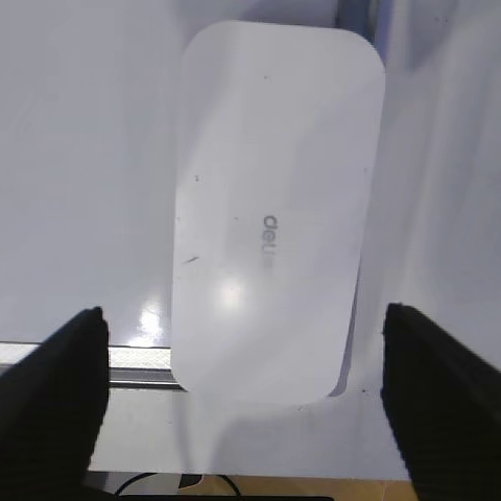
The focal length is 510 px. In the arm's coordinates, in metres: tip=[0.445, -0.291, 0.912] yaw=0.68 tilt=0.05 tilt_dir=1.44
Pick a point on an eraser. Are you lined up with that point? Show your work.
Eraser: pixel (273, 209)
Where the gripper would land: (236, 250)
Gap right in the image ≈ 0.013 m
Gap up in the image ≈ 0.014 m
Image right, in the arm's axes = (cos(yaw), sin(yaw)) = (cos(0.68), sin(0.68)) = (0.778, 0.629)
Image up, in the arm's axes = (-sin(yaw), cos(yaw)) = (-0.629, 0.778)
Move = gap right · image right + gap up · image up = 0.013 · (0.778, 0.629) + 0.014 · (-0.629, 0.778) = (0.001, 0.019) m
Target = tip + move = (0.445, -0.291) + (0.001, 0.019) = (0.446, -0.272) m
Length of the move = √(0.001² + 0.019²) = 0.019 m
Lined up (within 0.02 m)? 0.019 < 0.02, so yes
